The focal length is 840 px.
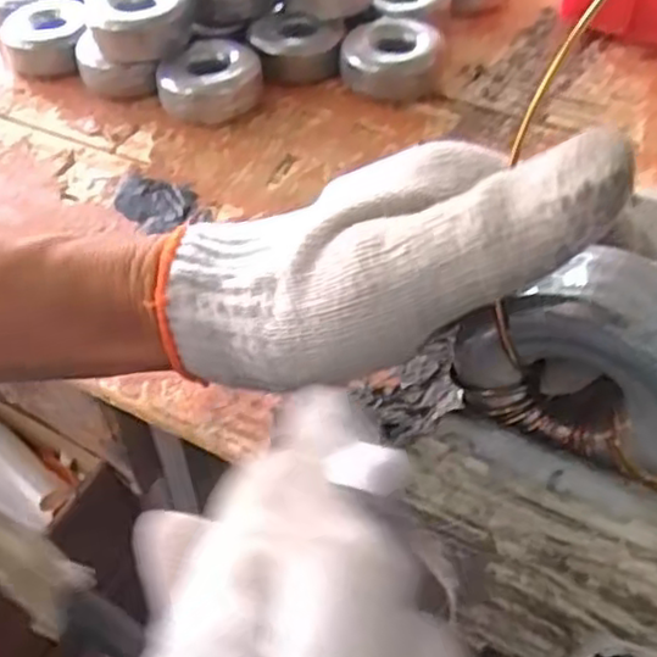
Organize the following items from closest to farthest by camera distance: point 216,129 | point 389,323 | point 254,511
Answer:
point 254,511
point 389,323
point 216,129

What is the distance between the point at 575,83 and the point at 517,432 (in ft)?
1.403

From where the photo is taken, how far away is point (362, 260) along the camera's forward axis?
214 millimetres

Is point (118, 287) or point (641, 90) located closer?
point (118, 287)

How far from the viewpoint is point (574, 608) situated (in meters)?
0.232

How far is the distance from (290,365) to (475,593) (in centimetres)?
8.7

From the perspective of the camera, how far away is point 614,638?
23.1cm

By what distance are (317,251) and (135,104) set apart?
43.6 centimetres

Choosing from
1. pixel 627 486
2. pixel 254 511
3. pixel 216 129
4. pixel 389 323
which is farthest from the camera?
pixel 216 129

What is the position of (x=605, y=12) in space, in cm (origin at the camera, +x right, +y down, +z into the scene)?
(20.3, -23.2, 64.1)

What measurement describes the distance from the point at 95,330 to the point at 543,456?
0.460ft

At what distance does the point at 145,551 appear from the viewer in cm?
19.6

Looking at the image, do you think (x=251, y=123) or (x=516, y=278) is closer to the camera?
(x=516, y=278)

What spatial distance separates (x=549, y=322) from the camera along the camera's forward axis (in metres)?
0.231

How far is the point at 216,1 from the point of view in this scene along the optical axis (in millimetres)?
611

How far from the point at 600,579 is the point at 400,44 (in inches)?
18.01

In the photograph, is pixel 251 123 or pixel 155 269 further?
pixel 251 123

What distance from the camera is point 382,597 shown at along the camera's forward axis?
0.169m

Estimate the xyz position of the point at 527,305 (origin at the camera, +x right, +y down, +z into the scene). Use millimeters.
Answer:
(53, -6, 230)

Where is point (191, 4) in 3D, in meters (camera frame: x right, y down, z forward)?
(-0.098, -0.232, 0.606)

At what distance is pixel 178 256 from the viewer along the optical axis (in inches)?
9.92

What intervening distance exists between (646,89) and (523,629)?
0.470 metres

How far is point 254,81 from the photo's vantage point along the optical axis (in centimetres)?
59.6
